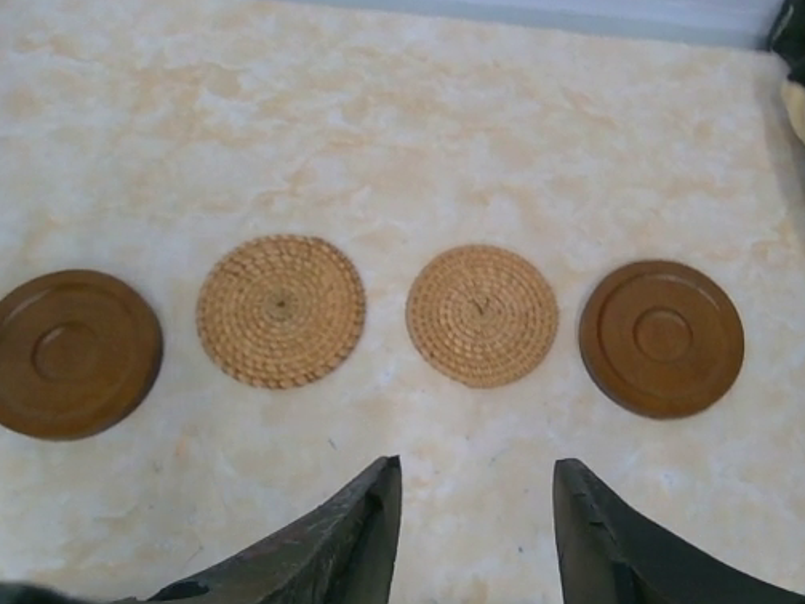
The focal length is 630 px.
> how wide would u say the round woven straw coaster located at (280,303) is
Report lengths in millimetres. Just the number.
107
> I'm about to grab the wood coaster located at (661,342). How wide is it? Report lengths in millimetres. Just the number.
109
